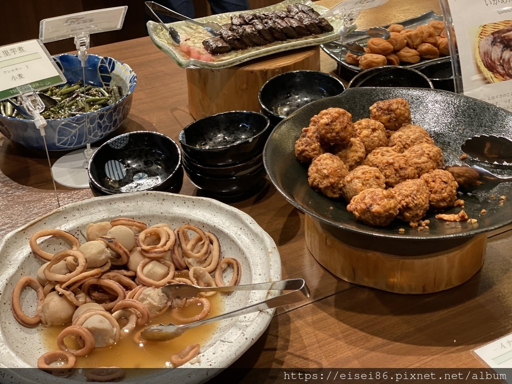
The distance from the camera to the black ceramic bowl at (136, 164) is 99.0 centimetres.
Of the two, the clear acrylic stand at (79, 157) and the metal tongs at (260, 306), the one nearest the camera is the metal tongs.
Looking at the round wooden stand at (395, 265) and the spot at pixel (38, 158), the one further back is the spot at pixel (38, 158).
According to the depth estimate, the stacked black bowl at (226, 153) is 92.0 centimetres from the camera.
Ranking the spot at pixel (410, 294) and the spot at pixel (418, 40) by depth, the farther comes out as the spot at pixel (418, 40).
